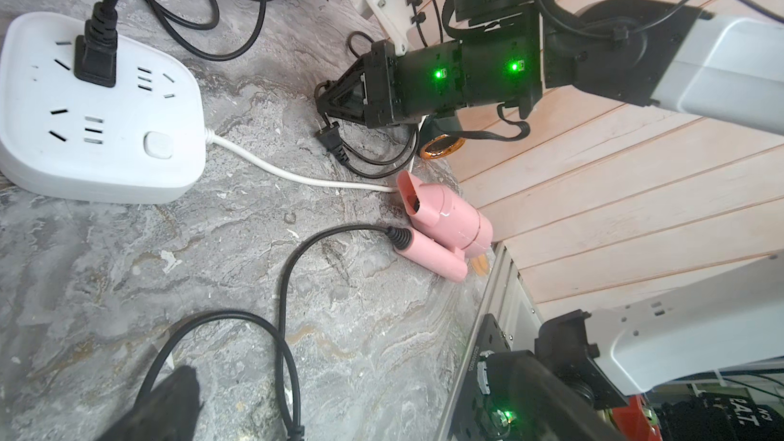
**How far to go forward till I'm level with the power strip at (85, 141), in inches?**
3.9 in

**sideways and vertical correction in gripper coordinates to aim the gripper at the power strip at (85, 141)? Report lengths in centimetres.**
14.1 cm to the left / 3.5 cm up

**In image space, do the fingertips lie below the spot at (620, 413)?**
no

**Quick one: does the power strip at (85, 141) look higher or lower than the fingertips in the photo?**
higher

